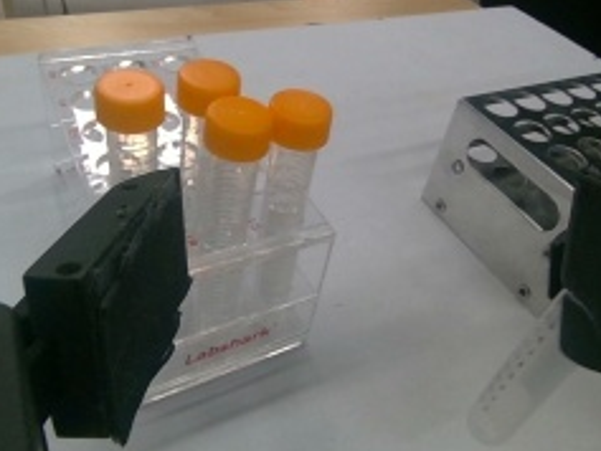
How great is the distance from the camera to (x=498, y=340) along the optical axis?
0.27 meters

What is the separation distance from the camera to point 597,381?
0.26 metres

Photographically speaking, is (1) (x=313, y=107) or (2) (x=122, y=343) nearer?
(2) (x=122, y=343)

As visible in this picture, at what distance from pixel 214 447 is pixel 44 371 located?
162 mm

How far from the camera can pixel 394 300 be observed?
27.8 cm

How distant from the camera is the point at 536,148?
26.6 centimetres

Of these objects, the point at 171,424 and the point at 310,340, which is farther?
the point at 310,340

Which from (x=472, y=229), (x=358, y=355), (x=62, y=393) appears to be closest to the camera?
(x=62, y=393)

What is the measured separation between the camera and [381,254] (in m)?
0.30

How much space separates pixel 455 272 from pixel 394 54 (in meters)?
0.25

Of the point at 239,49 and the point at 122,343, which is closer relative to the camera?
the point at 122,343

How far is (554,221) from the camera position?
26.9 centimetres

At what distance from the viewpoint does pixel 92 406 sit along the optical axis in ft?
0.23

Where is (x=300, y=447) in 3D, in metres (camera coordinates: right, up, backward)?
(0.000, -0.086, -0.218)

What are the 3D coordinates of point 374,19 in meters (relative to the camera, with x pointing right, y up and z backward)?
(0.080, 0.223, -0.579)

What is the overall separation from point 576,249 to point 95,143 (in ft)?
0.62

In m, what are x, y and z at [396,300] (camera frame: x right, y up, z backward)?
(0.049, -0.037, -0.278)

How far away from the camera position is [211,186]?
17.9 centimetres

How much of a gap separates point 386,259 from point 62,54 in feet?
0.64

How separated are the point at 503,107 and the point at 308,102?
0.16 m

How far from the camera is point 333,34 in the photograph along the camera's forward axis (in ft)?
1.62

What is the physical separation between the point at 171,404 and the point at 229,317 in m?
0.04

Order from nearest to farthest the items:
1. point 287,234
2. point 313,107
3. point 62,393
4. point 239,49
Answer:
point 62,393, point 313,107, point 287,234, point 239,49
